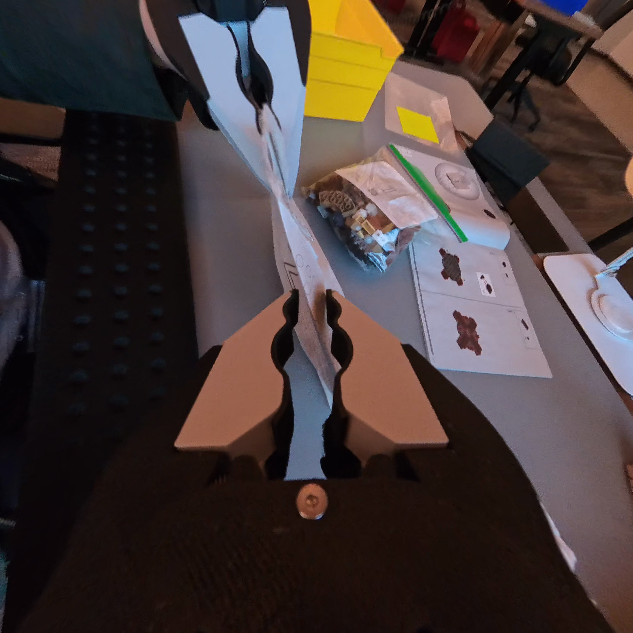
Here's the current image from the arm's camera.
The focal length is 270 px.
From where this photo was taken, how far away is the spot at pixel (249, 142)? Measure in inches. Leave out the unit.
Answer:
6.2
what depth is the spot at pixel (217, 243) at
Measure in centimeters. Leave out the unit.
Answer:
27.6
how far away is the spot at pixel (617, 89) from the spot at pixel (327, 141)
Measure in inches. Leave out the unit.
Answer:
266.1
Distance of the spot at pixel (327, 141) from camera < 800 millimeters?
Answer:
yes
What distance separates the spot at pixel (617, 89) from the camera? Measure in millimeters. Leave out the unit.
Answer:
4101
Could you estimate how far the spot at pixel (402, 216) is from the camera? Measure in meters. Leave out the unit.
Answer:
0.292
